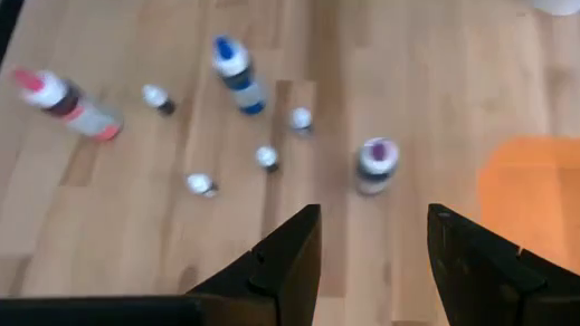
Pushing the blue-capped bottle at (231, 61) away from the red-capped bottle at (50, 93): left or right, camera view?

Right

If we keep only the pixel columns to the left of the blue-capped bottle at (231, 61)'s center, is the red-capped bottle at (50, 93)'s center kept?

Yes

